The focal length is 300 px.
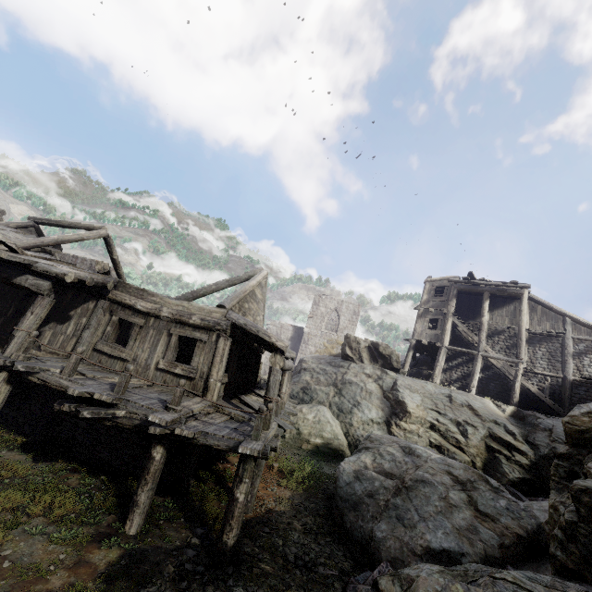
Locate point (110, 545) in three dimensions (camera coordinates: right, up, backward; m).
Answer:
(-3.86, -5.19, -6.17)

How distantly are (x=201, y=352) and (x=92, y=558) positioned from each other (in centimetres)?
537

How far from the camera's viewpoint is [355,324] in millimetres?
35750

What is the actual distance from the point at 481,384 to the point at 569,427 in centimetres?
1876

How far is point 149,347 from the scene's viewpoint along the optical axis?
10.2 m

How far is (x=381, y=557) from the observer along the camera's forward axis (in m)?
7.24

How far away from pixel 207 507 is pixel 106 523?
94.7 inches

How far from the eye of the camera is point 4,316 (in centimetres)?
1061

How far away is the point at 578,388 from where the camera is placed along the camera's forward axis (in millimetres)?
19281

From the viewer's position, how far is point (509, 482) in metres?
14.1

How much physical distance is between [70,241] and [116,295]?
20.0 feet

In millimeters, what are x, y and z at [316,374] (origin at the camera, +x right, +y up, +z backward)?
(1535, -5764, -21828)

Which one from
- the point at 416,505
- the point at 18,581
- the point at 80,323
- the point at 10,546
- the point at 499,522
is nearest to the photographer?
the point at 18,581

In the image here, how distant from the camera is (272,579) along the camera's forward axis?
6.38 meters

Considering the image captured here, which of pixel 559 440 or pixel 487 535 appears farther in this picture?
pixel 559 440

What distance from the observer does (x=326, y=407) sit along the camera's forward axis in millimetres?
19047

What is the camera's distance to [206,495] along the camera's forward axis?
29.0 ft

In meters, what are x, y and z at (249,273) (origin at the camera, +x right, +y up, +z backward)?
(-2.35, 1.14, -14.90)

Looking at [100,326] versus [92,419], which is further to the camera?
[100,326]

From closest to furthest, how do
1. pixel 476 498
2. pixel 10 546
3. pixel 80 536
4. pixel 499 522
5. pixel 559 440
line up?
pixel 10 546 < pixel 80 536 < pixel 499 522 < pixel 476 498 < pixel 559 440

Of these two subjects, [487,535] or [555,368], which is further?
[555,368]

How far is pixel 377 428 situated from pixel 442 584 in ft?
47.7

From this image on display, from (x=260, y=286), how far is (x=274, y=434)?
759cm
